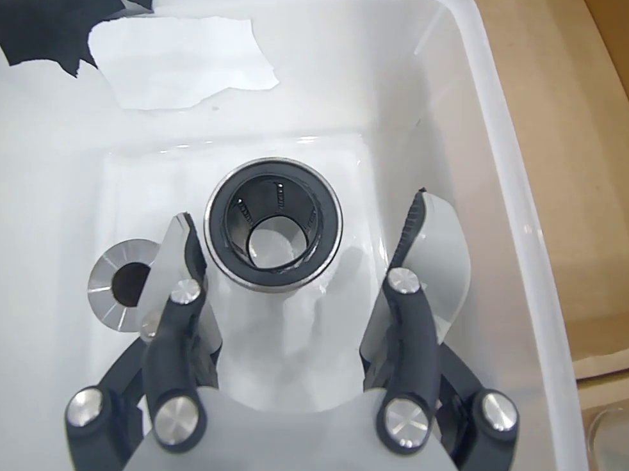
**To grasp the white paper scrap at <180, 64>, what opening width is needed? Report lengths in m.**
0.072m

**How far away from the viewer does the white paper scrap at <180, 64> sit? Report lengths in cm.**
13.1cm

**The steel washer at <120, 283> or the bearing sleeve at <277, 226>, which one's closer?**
the steel washer

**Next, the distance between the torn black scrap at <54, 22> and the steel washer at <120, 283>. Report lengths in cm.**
10.2cm

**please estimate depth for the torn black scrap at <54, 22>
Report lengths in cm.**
10.6cm

